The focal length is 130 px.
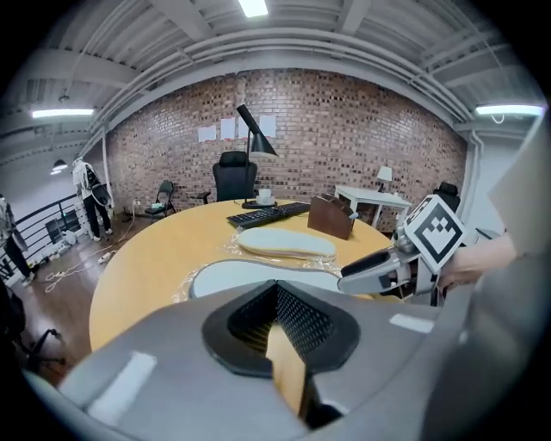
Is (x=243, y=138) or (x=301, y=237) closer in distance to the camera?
(x=301, y=237)

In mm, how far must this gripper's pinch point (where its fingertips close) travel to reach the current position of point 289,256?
223

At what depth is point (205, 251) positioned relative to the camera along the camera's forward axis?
0.336m

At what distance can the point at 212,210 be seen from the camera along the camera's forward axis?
0.660 m

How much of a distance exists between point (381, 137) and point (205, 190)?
9.234 feet

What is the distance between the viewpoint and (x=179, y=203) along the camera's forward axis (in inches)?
81.42

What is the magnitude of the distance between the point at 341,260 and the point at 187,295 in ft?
1.214

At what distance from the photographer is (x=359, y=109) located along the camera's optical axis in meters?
1.268

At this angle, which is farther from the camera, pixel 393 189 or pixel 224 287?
pixel 393 189

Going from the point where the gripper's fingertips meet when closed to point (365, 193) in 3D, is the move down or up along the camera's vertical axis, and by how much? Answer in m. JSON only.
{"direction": "up", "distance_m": 0.355}

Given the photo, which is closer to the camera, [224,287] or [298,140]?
[224,287]

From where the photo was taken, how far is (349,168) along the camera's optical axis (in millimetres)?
1596

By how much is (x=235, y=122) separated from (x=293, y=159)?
0.961m

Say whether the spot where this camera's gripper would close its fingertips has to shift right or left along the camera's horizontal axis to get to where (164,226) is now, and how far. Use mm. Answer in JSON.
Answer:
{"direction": "left", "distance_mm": 488}

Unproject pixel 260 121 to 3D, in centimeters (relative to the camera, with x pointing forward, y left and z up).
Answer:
(148.8, 18.1, 129.6)

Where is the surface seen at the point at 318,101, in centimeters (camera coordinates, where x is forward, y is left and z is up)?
(130.5, -58.9, 153.5)

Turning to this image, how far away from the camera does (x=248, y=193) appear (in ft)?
4.949

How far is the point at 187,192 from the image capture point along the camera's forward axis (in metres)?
1.975

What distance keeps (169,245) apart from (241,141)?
67.34 inches

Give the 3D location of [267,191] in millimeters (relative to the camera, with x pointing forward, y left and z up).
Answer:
(732, 38, 152)

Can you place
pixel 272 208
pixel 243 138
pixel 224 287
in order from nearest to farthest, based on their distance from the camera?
1. pixel 224 287
2. pixel 272 208
3. pixel 243 138

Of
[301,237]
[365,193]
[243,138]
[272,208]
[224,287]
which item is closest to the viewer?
[224,287]

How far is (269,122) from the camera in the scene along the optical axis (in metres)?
1.487

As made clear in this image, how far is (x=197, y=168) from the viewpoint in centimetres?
180.6

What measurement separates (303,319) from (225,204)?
2.542 feet

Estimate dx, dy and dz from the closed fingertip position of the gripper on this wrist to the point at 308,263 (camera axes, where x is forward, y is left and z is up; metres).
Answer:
(0.198, -0.078, -0.061)

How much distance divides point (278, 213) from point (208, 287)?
399 mm
